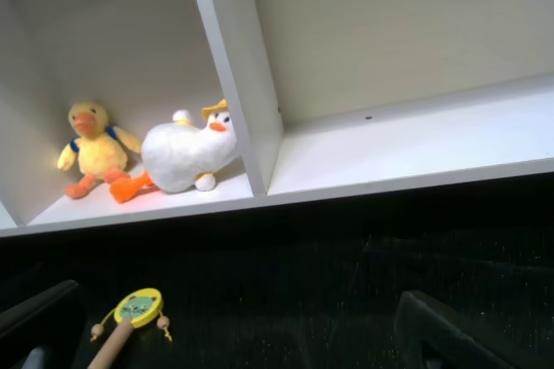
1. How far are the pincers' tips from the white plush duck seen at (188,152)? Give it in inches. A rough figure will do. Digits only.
9
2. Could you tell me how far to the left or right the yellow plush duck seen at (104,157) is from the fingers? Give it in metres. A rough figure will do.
0.19 left
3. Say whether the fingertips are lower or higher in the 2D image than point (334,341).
higher
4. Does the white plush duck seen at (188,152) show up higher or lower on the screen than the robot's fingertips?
higher
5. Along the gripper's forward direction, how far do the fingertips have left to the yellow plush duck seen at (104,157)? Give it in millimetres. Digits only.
271
